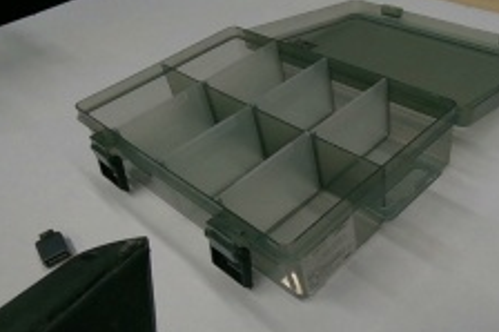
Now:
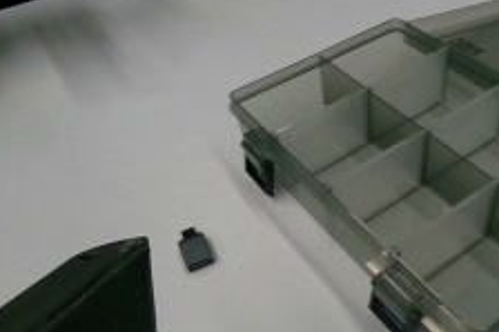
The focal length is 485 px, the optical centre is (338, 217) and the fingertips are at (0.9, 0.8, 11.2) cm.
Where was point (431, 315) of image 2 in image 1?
[253, 247]
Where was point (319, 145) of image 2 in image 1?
[165, 138]
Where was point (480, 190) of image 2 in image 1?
[293, 141]
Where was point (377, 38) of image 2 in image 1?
[219, 45]
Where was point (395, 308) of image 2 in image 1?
[226, 251]
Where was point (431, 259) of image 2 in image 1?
[266, 214]
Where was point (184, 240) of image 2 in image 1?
[41, 241]
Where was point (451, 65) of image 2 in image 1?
[284, 58]
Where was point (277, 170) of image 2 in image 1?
[127, 165]
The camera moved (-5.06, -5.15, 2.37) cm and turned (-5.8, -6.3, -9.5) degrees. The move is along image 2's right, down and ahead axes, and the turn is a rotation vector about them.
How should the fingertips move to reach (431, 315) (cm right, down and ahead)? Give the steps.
Same point in image 1: (253, 247)
Lens distortion: small
Without the rotation = (253, 247) rotated by (5.8, 6.3, 9.5) degrees = (307, 188)
Shift in y = 188 - 315 = -127 px
Pixels from centre = 188 - 217 = -29 px
Depth = (focal length · move down - pixels from centre · move ahead) / shift = (485 · (-5.15) - (-29) · 2.37) / (-127) = (-2497.75 - (-68.73)) / (-127) = -2429.02 / (-127) = 19.1 cm
Right of the camera = (x - centre x) · depth / focal length = (431 - 338) · 19.1 / 485 = 3.7 cm
Down from the camera = (y - centre y) · depth / focal length = (315 - 217) · 19.1 / 485 = 3.9 cm
Offset = (right, down, depth) - fingertips = (3.7, 3.9, 19.1) - (0.9, 0.8, 11.2) = (2.8, 3.1, 7.9) cm
Would closing now pinch that exact spot? no
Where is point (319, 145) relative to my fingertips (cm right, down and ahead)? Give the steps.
Same point in image 1: (165, 138)
Lens distortion: small
Without the rotation = (165, 138) rotated by (5.8, 6.3, 9.5) degrees = (239, 67)
Shift in x = 239 - 319 = -80 px
Pixels from centre = 239 - 338 = -99 px
Depth = (focal length · move right - pixels from centre · move ahead) / shift = (485 · (-5.06) - (-99) · 2.37) / (-80) = (-2454.1 - (-234.63)) / (-80) = -2219.47 / (-80) = 27.7 cm
Right of the camera = (x - centre x) · depth / focal length = (319 - 338) · 27.7 / 485 = -1.1 cm
Down from the camera = (y - centre y) · depth / focal length = (145 - 217) · 27.7 / 485 = -4.1 cm
Offset = (right, down, depth) - fingertips = (-1.1, -4.1, 27.7) - (0.9, 0.8, 11.2) = (-2.0, -4.9, 16.5) cm
Would closing now pinch that exact spot? no
